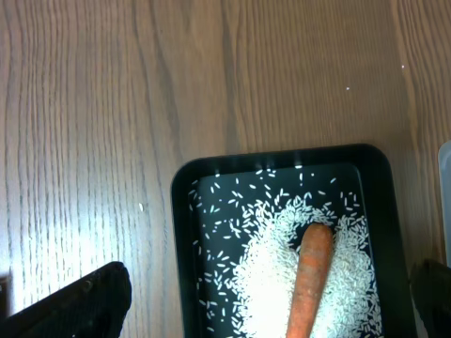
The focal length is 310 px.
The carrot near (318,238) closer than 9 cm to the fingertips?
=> no
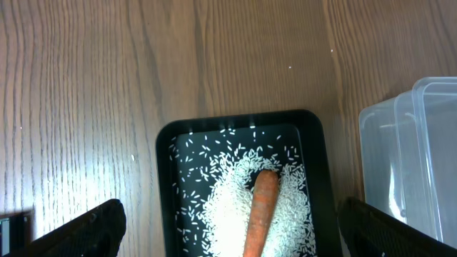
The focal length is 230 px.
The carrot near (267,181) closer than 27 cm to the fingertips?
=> yes
